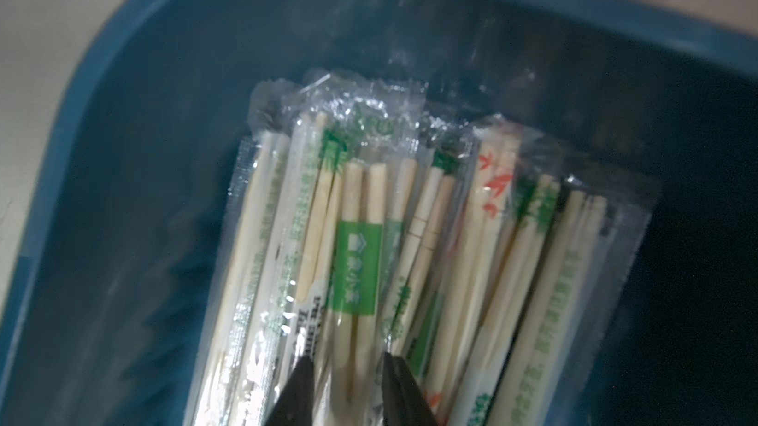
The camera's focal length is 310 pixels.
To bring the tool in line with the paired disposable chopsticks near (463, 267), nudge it right.
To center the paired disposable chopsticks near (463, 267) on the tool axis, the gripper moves 0.036 metres right and 0.027 metres up.
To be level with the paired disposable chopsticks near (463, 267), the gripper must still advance 0.019 metres.
